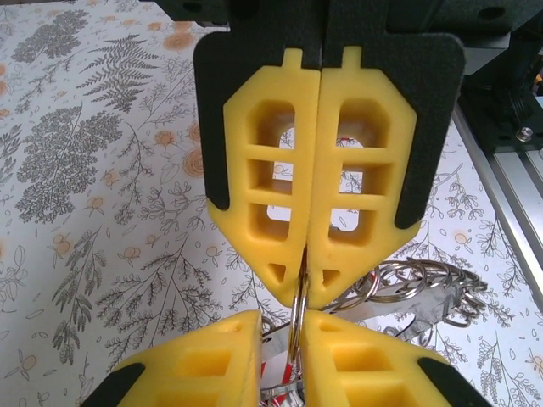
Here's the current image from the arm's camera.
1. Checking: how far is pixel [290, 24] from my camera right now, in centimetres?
~7 centimetres
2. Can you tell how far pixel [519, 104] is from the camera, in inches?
~13 inches
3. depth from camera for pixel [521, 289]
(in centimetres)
~24 centimetres
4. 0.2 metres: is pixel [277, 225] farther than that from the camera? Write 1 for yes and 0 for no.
0
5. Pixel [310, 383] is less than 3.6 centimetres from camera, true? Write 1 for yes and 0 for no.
0
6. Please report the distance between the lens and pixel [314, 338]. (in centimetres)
~7 centimetres
